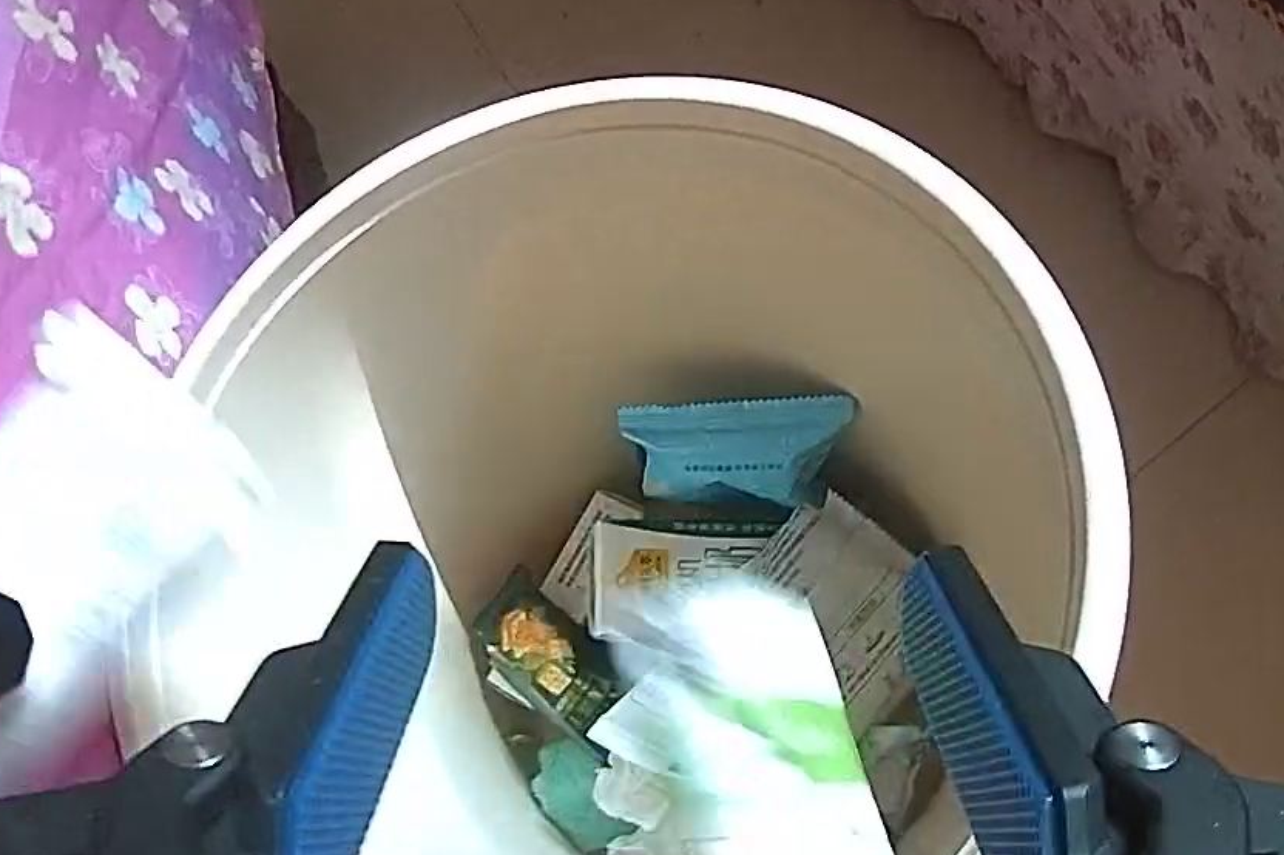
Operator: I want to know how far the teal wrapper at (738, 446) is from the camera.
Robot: Approx. 36.3 cm
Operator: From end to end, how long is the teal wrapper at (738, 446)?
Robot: Approx. 7.7 cm
